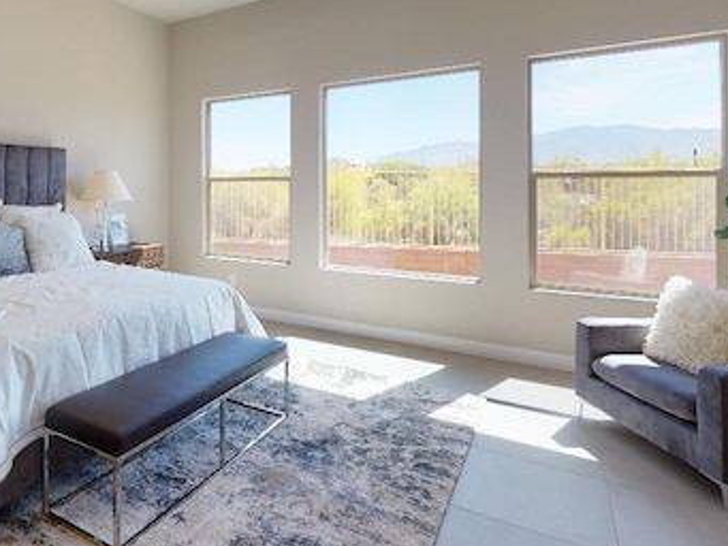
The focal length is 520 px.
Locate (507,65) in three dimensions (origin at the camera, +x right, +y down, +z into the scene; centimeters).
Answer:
(99, -155, 404)

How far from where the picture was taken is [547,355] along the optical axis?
13.7 ft

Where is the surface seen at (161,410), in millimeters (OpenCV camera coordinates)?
(-793, 532, 1922)

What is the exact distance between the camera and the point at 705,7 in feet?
11.8

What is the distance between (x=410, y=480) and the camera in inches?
98.5

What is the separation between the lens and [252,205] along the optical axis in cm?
514

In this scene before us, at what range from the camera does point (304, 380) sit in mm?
3576

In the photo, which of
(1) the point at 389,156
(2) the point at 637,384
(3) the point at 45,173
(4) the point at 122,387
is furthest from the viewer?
(1) the point at 389,156

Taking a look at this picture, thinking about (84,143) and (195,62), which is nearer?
(84,143)

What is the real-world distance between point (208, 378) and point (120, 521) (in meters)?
0.64

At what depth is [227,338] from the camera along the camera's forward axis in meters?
2.78

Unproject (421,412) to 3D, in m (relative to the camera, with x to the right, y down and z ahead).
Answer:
(0.28, 0.80, 3.23)

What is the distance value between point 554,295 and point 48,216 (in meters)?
3.70

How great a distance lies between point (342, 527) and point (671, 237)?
3.01 meters

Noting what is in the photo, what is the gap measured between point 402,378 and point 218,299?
4.68 ft

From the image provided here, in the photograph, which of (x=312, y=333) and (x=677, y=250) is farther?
(x=312, y=333)

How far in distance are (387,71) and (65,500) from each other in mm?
3812

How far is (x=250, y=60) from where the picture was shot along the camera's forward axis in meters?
4.77

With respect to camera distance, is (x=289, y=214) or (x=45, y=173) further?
(x=289, y=214)

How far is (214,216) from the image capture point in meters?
5.34

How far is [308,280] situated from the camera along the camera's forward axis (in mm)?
4903

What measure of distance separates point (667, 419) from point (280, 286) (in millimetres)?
3166

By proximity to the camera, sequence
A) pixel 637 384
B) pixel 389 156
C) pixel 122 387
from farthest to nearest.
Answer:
pixel 389 156, pixel 637 384, pixel 122 387
